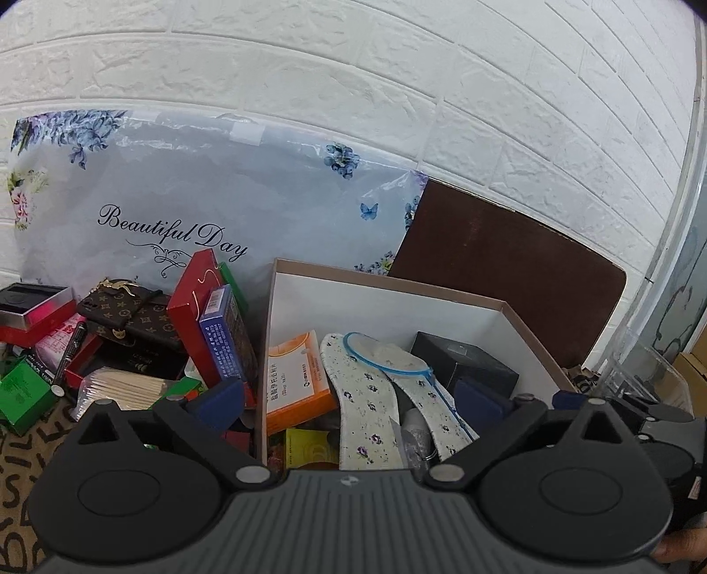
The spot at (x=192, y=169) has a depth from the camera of 26.0cm.
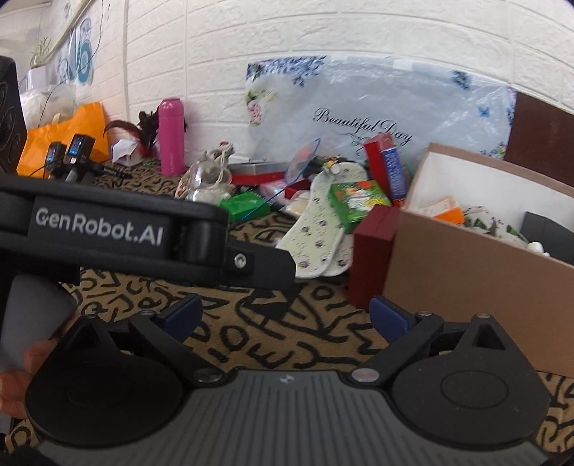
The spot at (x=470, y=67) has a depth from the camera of 27.4cm.
